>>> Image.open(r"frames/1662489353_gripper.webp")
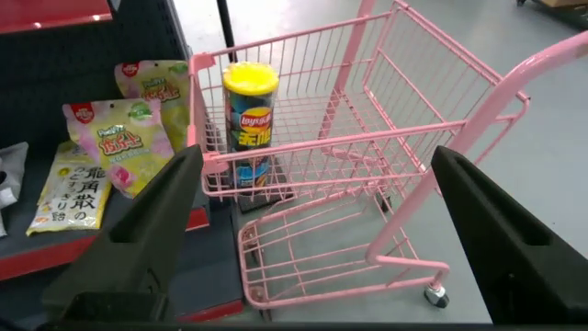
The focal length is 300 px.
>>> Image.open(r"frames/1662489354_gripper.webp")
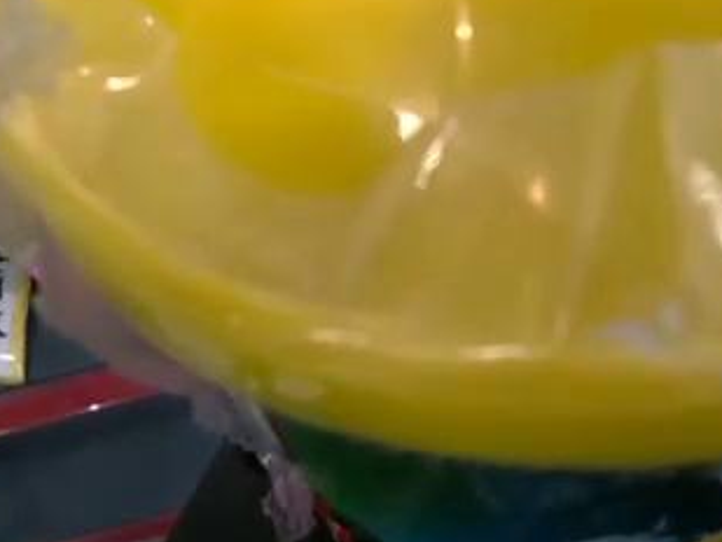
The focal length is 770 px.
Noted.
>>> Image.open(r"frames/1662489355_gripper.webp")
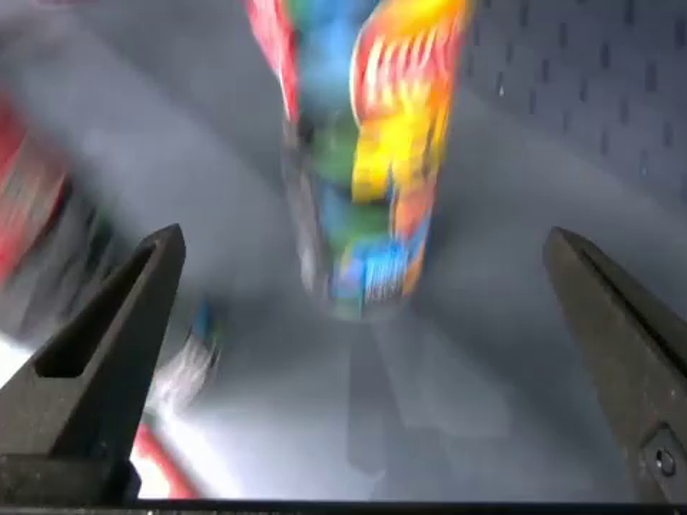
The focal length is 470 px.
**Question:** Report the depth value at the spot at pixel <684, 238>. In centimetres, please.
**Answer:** 29.0 centimeters

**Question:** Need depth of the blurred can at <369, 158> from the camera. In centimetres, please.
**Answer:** 15.0 centimeters

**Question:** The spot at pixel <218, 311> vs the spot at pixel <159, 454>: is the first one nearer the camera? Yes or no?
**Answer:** no

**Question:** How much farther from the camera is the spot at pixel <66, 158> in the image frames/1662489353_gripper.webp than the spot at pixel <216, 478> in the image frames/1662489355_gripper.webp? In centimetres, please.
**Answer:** 46.9 centimeters

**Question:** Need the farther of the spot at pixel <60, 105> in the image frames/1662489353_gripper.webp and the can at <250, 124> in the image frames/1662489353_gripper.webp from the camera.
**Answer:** the spot at pixel <60, 105> in the image frames/1662489353_gripper.webp

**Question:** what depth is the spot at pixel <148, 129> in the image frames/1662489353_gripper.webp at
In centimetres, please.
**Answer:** 55.5 centimeters

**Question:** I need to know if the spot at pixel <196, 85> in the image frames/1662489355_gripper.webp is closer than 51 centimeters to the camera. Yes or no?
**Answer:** yes

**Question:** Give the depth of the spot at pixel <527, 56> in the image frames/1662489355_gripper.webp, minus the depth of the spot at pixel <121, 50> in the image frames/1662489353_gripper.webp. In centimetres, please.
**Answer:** -34.5 centimeters

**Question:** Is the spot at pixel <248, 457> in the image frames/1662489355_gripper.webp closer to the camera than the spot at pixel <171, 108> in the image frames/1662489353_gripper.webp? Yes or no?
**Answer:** yes

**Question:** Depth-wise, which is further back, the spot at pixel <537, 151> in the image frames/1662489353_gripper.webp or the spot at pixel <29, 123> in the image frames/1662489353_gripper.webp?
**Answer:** the spot at pixel <537, 151> in the image frames/1662489353_gripper.webp

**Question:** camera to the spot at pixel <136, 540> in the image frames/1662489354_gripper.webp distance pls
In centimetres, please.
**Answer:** 115.6 centimeters

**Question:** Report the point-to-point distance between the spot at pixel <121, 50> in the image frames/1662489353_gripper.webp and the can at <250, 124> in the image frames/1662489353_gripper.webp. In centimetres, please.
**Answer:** 43.4 centimeters

